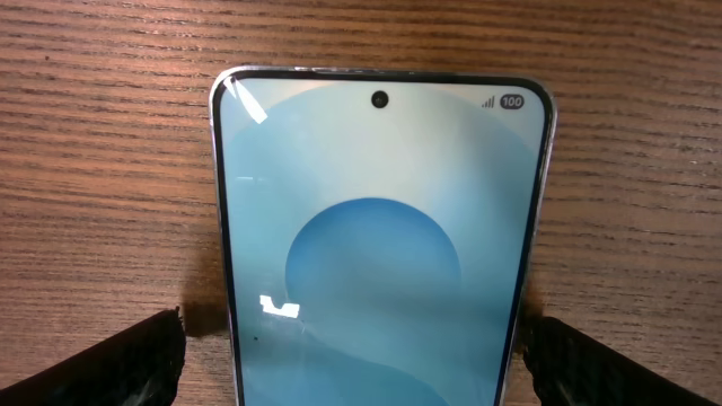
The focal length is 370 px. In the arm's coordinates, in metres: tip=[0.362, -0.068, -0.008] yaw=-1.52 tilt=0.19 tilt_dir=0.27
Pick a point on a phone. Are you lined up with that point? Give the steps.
Phone: pixel (378, 248)
Where the gripper would land: (358, 333)
Gap right in the picture ≈ 0.004 m
Gap up in the picture ≈ 0.025 m
Picture right, in the arm's axes = (cos(yaw), sin(yaw)) = (cos(-1.52), sin(-1.52)) = (0.051, -0.999)
Picture up, in the arm's axes = (-sin(yaw), cos(yaw)) = (0.999, 0.051)
Move = gap right * picture right + gap up * picture up = 0.004 * (0.051, -0.999) + 0.025 * (0.999, 0.051) = (0.025, -0.003) m
New position = tip + move = (0.362, -0.068) + (0.025, -0.003) = (0.387, -0.071) m
Length of the move = sqrt(0.025^2 + (-0.003)^2) = 0.025 m
Lined up (within 0.02 m)? 0.025 >= 0.02, so no
